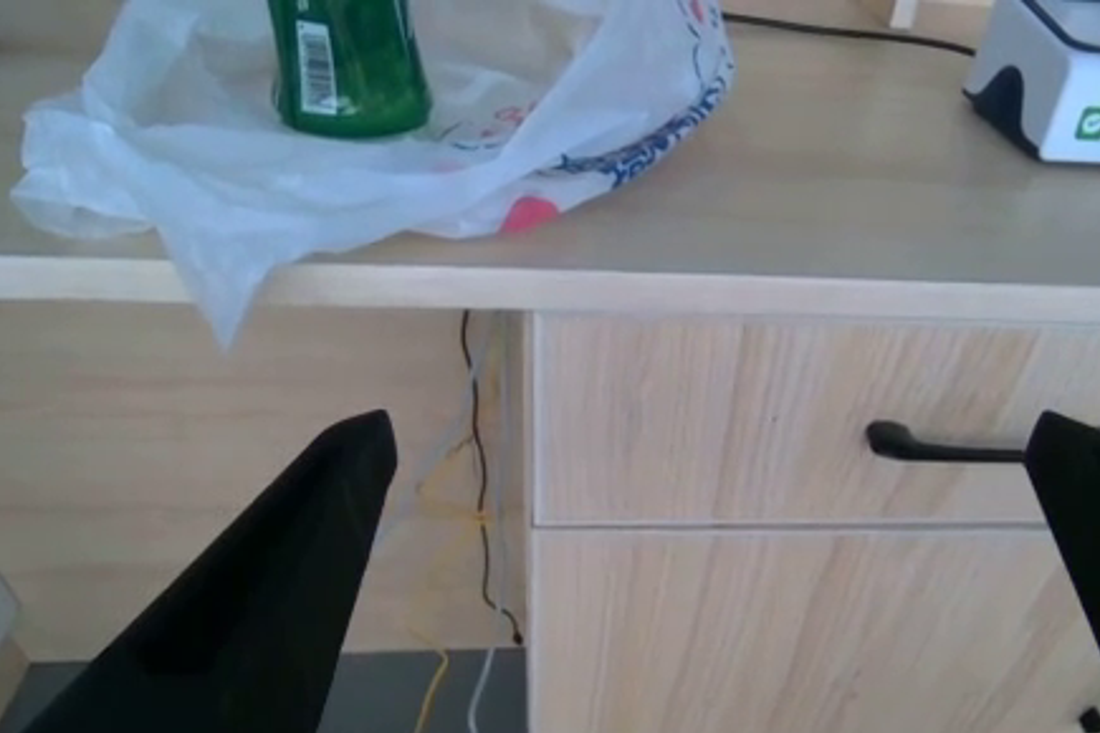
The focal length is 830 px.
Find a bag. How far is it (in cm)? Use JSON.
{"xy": [575, 84], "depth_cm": 32.5}
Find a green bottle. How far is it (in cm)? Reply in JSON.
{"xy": [350, 79], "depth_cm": 33.8}
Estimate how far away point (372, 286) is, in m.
0.310
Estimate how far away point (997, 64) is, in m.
0.478
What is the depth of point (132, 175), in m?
0.273
